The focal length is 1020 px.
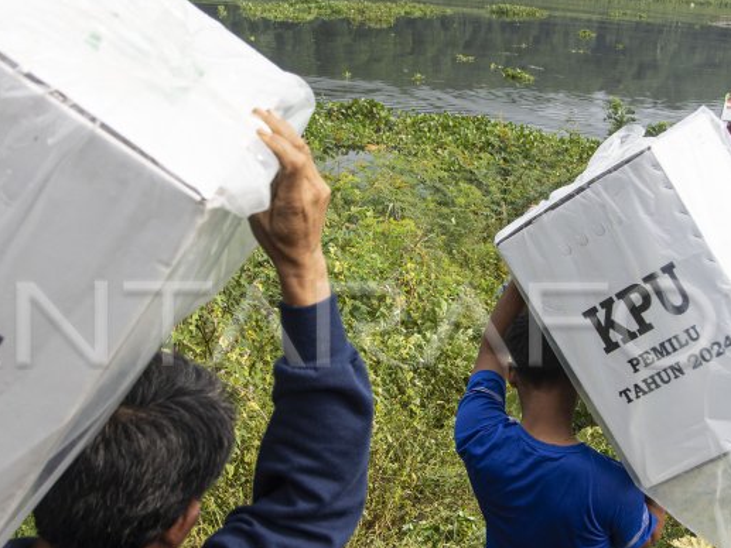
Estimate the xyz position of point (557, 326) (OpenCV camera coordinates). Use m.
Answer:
(0.37, 0.10, 1.93)

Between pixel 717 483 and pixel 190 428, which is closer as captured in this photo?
pixel 190 428

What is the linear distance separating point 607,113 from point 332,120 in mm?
8555

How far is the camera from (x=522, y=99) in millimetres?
22587

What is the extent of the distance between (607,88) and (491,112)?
6752 mm

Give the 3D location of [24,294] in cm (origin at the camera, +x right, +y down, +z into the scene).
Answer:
(-34, 2, 103)

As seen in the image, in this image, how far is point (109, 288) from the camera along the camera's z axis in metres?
1.02

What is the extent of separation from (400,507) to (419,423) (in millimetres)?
549

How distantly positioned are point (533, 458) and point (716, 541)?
1.26 ft

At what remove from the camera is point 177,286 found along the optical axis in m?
1.05

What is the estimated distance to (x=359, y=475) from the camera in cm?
124

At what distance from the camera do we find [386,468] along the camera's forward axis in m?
4.09

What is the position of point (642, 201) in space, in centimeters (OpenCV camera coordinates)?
(50, -13, 182)

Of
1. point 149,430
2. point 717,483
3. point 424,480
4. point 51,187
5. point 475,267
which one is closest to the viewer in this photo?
point 51,187

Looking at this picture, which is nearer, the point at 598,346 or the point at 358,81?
the point at 598,346

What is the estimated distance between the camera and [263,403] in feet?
13.0

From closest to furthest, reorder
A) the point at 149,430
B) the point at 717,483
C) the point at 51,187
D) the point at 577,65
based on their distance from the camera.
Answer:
the point at 51,187 → the point at 149,430 → the point at 717,483 → the point at 577,65

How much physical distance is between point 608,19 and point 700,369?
44.4 meters

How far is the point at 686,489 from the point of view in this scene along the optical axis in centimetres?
185

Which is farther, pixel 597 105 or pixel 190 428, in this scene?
pixel 597 105

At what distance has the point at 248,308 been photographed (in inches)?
189

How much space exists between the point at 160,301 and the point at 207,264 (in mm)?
86

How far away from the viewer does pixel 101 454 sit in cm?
119
